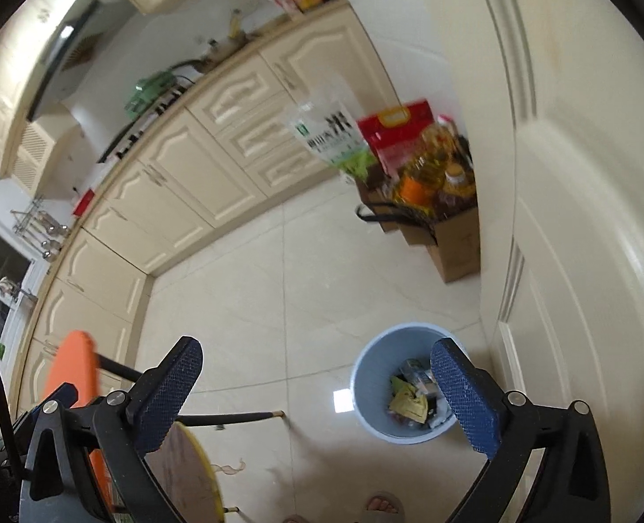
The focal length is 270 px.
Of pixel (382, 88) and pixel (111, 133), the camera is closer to pixel (382, 88).
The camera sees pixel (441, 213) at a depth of 58.3 cm.
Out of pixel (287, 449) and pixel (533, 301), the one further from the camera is pixel (287, 449).
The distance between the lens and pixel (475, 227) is 56.8 cm.
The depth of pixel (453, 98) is 45.1 cm.
